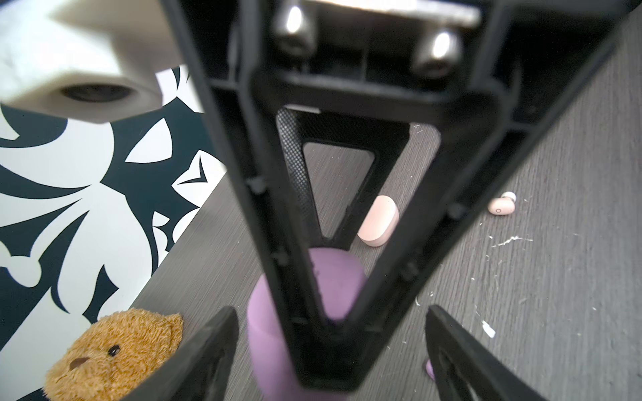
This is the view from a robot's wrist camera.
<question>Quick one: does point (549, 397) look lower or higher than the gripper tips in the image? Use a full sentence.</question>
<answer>Point (549, 397) is lower in the image.</answer>
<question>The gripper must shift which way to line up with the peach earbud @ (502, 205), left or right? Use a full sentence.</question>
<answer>The side of the gripper that the peach earbud @ (502, 205) is on is the right.</answer>
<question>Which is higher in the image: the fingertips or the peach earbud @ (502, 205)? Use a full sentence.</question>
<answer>In the image, the peach earbud @ (502, 205) appears higher than the fingertips.</answer>
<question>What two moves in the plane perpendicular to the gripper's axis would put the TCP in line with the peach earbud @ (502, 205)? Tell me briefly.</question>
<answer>Go 7 inches to the right and 1 inch down.</answer>
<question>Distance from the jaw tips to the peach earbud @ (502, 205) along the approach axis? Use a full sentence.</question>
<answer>The along-axis distance from the fingertips to the peach earbud @ (502, 205) works out to 5 inches.</answer>
